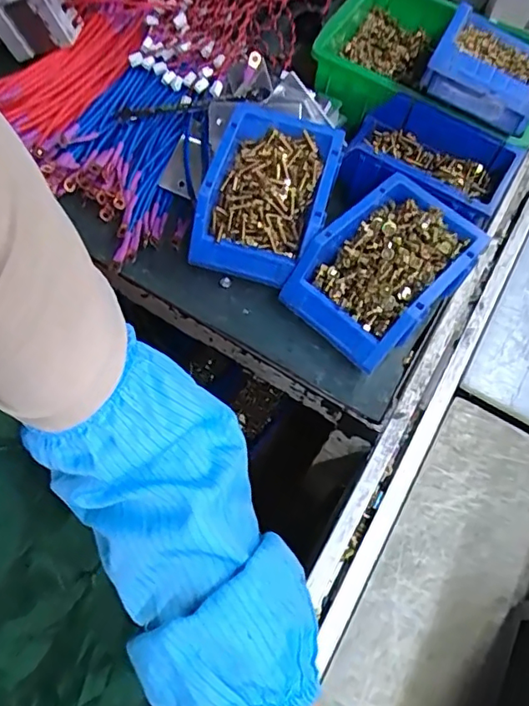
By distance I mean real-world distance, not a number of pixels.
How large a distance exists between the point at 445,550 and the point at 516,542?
0.060 meters

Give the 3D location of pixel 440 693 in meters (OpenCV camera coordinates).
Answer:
(0.127, 0.244, 0.398)

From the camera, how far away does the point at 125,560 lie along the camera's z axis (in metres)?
0.318

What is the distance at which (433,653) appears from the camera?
16.13 inches

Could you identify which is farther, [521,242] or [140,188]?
[521,242]

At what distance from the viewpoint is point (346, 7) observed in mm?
658

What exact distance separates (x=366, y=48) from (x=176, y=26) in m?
0.218

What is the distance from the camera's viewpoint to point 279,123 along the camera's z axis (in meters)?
0.515

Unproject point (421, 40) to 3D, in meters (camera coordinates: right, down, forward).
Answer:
(0.181, -0.359, 0.638)

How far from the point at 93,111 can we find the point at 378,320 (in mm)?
368

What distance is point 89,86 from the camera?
58.7cm

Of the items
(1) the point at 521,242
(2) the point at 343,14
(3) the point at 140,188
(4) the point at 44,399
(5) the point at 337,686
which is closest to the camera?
(4) the point at 44,399

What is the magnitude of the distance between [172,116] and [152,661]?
489mm

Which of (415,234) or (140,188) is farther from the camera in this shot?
(140,188)

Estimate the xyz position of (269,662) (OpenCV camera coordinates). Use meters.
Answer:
(0.002, 0.159, 0.285)

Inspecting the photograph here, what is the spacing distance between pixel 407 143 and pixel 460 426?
0.946 ft

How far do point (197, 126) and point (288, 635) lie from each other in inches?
18.92

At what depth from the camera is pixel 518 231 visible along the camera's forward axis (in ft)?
1.980

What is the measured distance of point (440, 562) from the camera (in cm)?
44.0

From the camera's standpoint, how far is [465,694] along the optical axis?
0.401 metres

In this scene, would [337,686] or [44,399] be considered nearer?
[44,399]

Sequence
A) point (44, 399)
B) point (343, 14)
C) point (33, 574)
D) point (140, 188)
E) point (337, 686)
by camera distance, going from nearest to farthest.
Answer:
1. point (44, 399)
2. point (337, 686)
3. point (33, 574)
4. point (140, 188)
5. point (343, 14)

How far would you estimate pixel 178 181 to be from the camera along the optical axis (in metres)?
0.549
